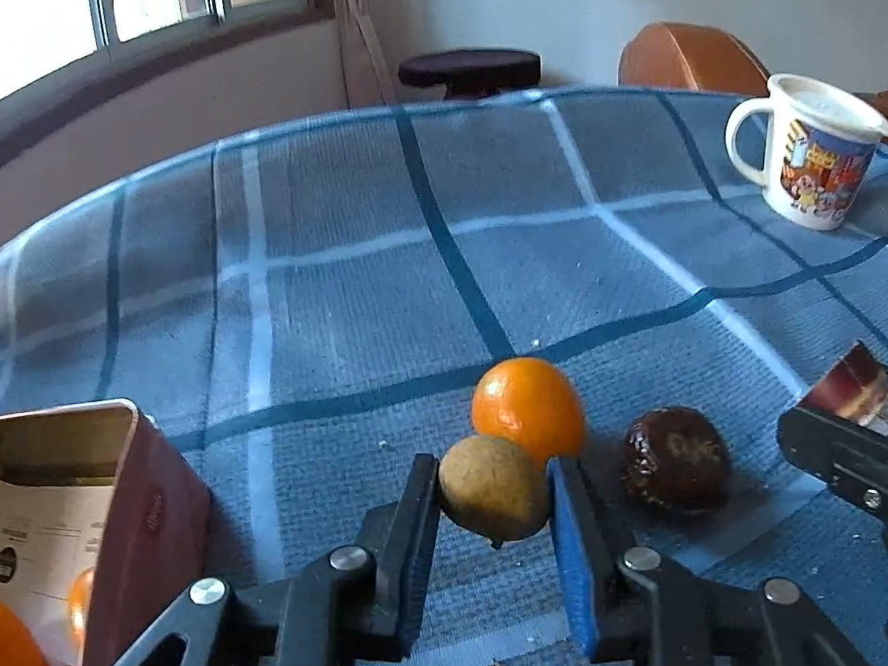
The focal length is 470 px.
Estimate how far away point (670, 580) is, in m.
0.07
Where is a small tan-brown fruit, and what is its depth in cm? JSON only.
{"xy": [492, 487], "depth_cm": 10.3}
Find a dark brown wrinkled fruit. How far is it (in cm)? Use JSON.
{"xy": [676, 459], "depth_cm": 13.0}
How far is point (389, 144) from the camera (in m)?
0.28
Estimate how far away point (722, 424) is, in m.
0.17
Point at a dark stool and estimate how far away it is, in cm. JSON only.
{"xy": [469, 67], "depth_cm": 169.6}
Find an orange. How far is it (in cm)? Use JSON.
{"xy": [527, 407], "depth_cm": 14.4}
